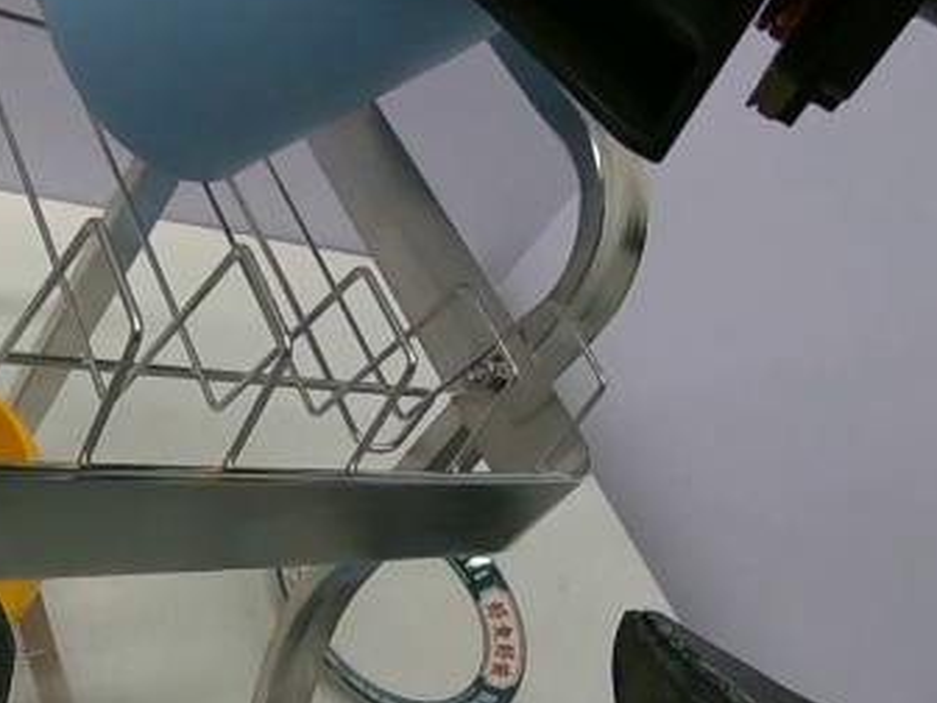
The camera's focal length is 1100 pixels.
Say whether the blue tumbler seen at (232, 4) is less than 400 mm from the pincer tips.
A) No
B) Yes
B
